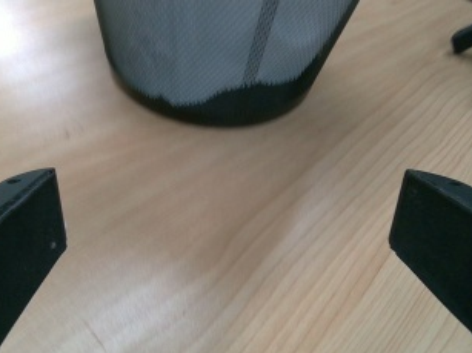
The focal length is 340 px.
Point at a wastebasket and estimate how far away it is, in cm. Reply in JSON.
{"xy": [226, 52], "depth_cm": 20.9}
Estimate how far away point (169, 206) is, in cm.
21.3
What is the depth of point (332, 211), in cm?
22.4
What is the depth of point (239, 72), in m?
0.221
